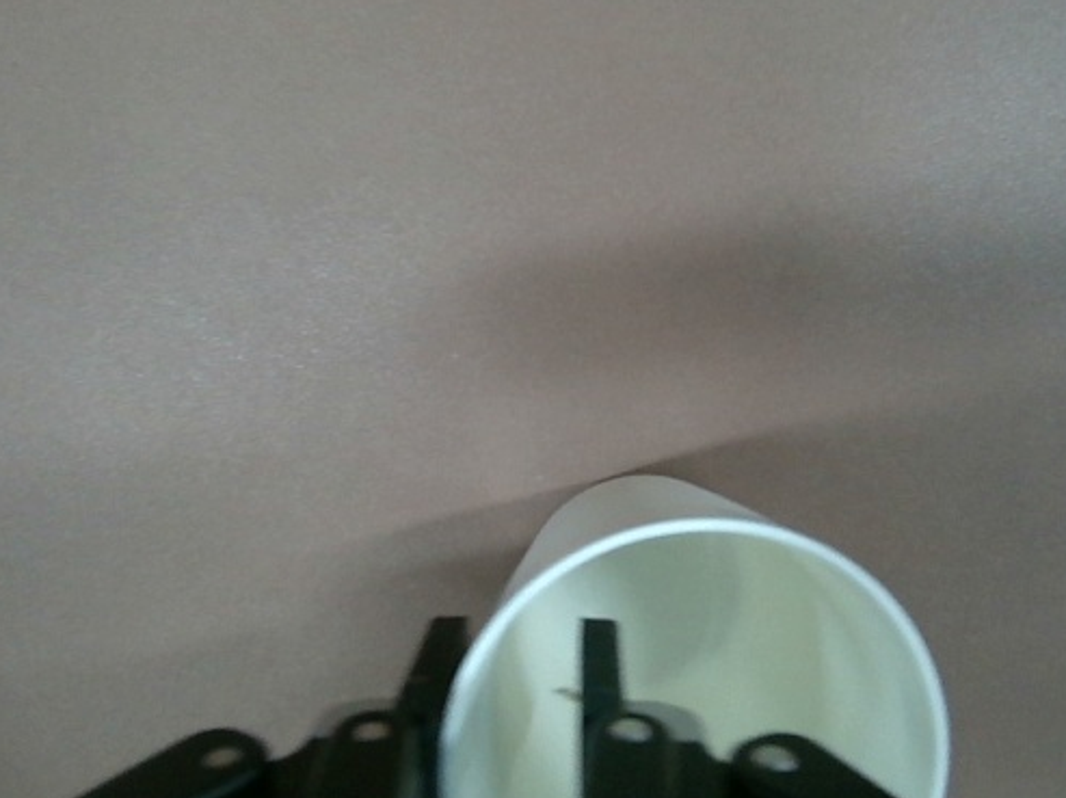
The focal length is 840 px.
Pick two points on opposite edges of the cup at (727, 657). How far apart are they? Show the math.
Real size ≈ 7.3 cm
Edge pixels: (448, 710), (911, 623)
Size in pixels = sqrt((911 - 448)^2 + (710 - 623)^2) = 471 px
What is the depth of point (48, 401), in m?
0.202
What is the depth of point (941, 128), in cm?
19.8
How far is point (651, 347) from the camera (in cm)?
20.2
